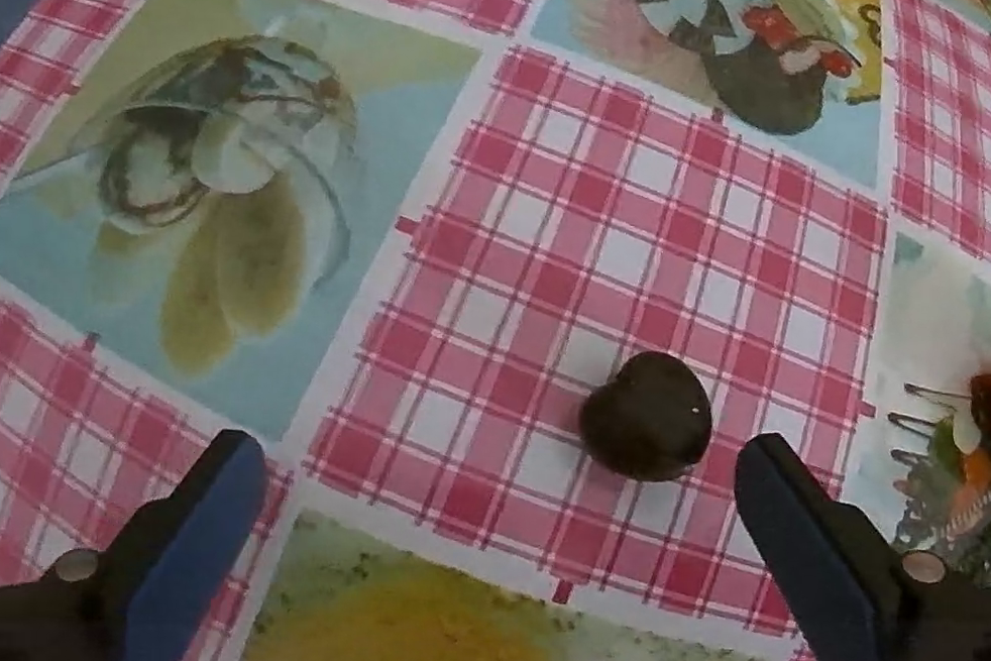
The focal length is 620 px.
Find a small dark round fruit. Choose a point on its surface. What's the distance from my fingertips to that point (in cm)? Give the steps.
Where the fingertips would meet: pixel (495, 420), depth ~ 13.1 cm
Small dark round fruit: pixel (645, 425), depth ~ 11.7 cm
Forward = object depth - fingertip depth = 11.7 - 13.1 = -1.4 cm
Right of the fingertips ~ 3.0 cm
Down from the fingertips ~ -0.2 cm
Straight-line distance = sqrt(forward**2 + right**2 + down**2) = sqrt((-1.4)**2 + 3.0**2 + (-0.2)**2) = 3.3 cm
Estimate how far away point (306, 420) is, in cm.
12.8
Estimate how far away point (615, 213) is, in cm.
15.3
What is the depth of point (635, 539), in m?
0.124
